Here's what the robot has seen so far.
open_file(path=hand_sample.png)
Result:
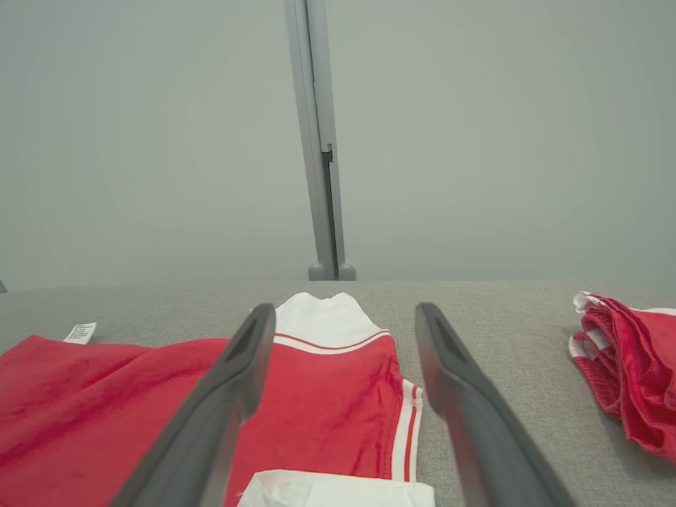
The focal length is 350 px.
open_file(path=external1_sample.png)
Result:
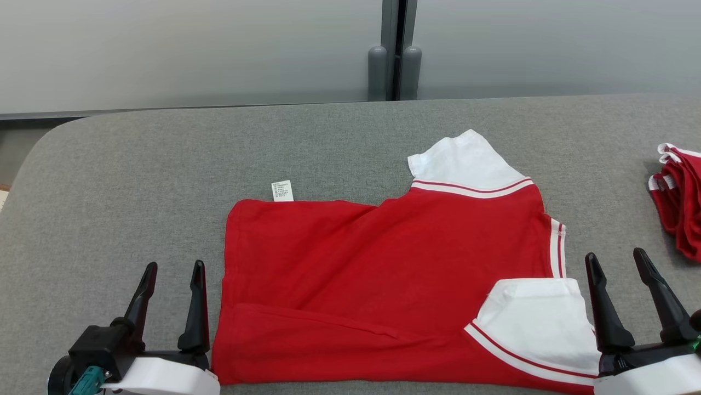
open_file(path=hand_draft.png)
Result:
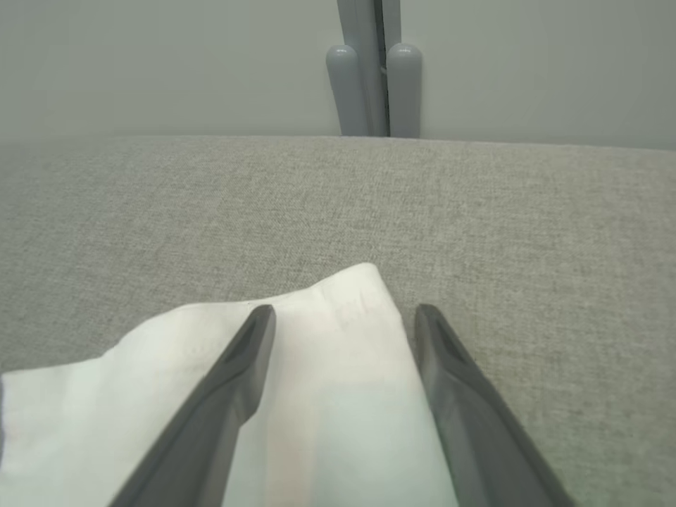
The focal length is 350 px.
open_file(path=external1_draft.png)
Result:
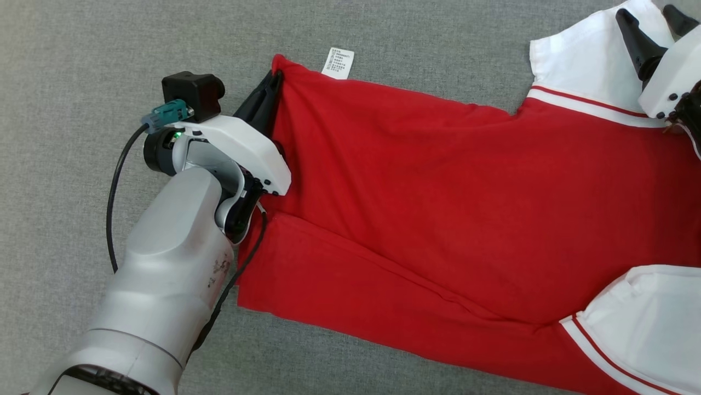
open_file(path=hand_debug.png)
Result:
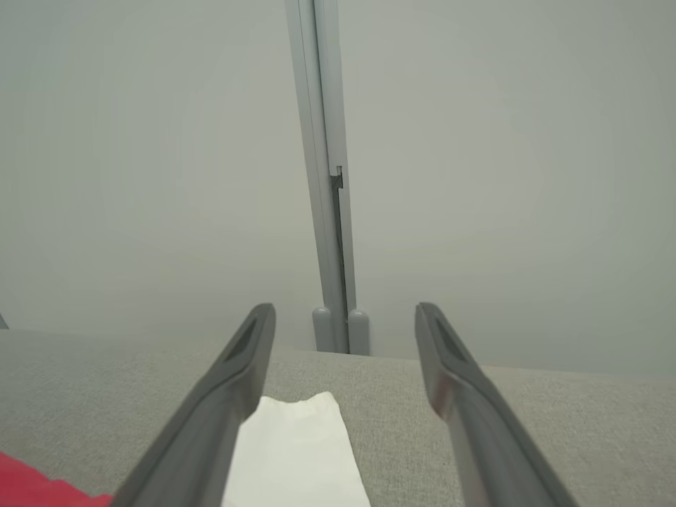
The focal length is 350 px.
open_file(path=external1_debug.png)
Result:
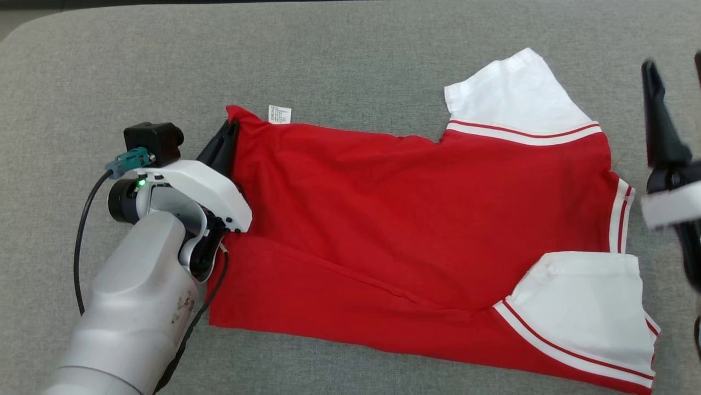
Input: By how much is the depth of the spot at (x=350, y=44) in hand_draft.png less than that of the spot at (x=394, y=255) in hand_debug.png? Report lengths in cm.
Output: 18.2
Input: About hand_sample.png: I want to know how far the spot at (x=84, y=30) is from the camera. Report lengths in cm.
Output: 69.0
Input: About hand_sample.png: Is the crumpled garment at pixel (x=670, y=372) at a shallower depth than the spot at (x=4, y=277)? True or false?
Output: True
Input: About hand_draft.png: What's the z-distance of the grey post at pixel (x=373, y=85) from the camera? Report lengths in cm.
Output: 45.1
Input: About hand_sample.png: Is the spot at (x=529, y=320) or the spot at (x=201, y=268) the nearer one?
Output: spot at (x=529, y=320)
